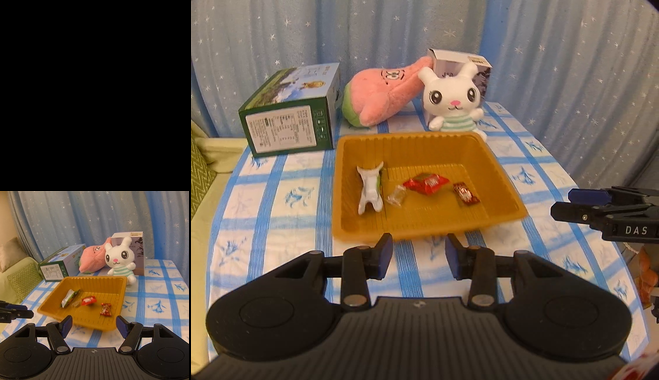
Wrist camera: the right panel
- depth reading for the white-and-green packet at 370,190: 34.2 cm
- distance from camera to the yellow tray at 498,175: 35.0 cm
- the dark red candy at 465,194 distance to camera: 37.1 cm
